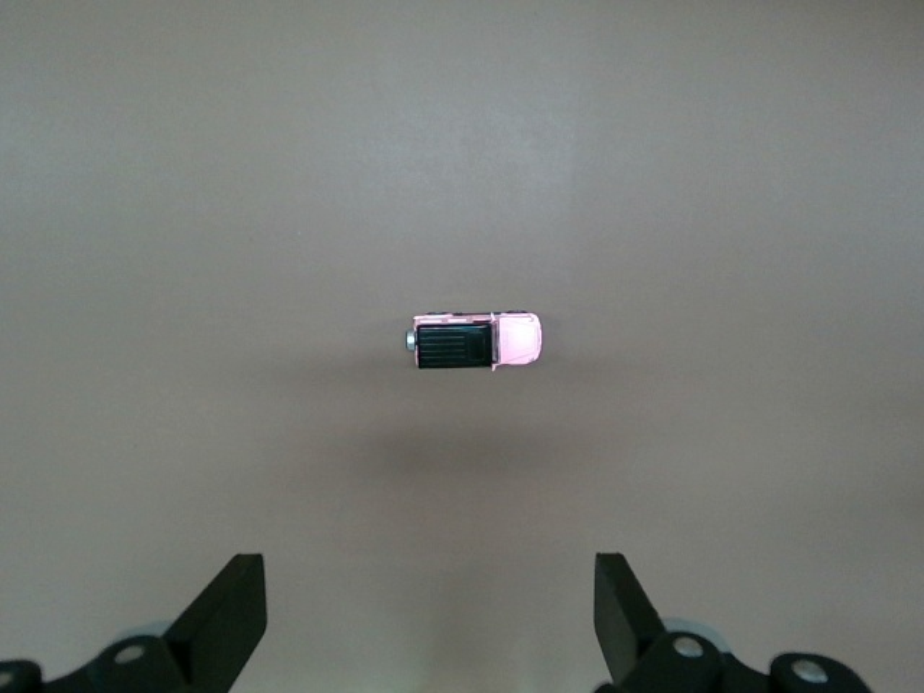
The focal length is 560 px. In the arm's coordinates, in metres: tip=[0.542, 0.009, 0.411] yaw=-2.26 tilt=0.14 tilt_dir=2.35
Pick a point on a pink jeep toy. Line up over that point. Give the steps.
Pink jeep toy: at (443, 340)
Where the gripper would land: (460, 331)
Gap right in the picture ~ -0.016 m
Gap up in the picture ~ -0.008 m
Picture right, in the arm's axes = (cos(yaw), sin(yaw)) = (cos(-2.26), sin(-2.26)) = (-0.636, -0.772)
Picture up, in the arm's axes = (-sin(yaw), cos(yaw)) = (0.772, -0.636)
Move = gap right * picture right + gap up * picture up = -0.016 * (-0.636, -0.772) + (-0.008) * (0.772, -0.636) = (0.004, 0.017) m
New position = tip + move = (0.542, 0.009) + (0.004, 0.017) = (0.546, 0.026) m
Distance to move = sqrt(0.004**2 + 0.017**2) = 0.017 m
Lined up before moving (within 0.02 m)? 0.017 < 0.02, so yes
